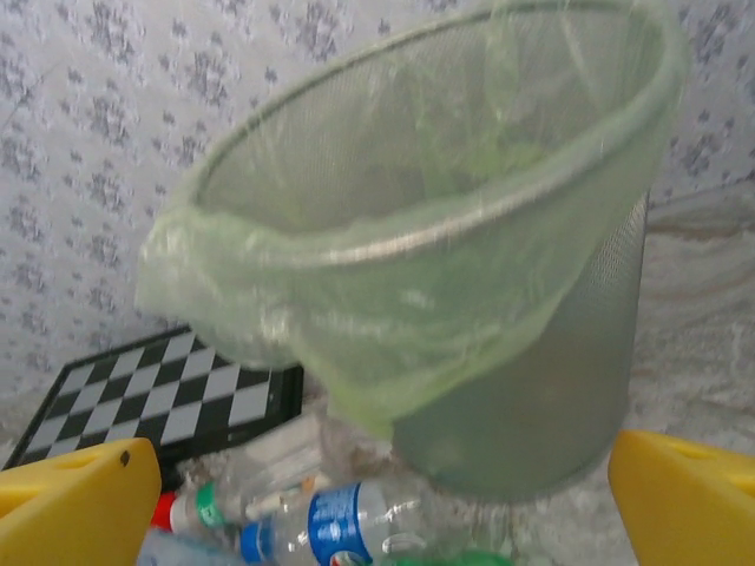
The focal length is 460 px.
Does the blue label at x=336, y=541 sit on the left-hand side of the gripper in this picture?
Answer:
yes
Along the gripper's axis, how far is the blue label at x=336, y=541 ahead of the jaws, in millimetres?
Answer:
146 millimetres
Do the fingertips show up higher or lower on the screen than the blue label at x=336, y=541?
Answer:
higher
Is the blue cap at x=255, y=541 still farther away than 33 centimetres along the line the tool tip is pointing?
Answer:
no
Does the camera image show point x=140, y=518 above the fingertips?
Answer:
no
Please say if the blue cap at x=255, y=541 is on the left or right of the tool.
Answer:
left
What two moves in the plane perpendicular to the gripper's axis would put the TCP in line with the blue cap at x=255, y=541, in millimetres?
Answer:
left 97 millimetres and down 264 millimetres
